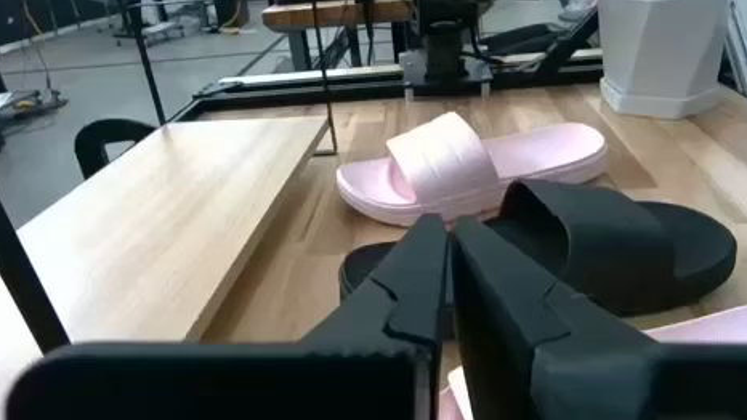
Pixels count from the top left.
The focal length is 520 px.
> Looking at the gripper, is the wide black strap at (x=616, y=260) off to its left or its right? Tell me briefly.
right
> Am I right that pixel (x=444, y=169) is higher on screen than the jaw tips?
Yes.
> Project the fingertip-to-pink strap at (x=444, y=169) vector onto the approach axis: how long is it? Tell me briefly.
Roughly 301 millimeters ahead of the tips.
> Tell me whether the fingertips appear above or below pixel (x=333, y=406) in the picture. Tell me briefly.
The fingertips appear above pixel (x=333, y=406) in the picture.
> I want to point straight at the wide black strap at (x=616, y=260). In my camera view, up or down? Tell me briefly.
Down, in its own frame.
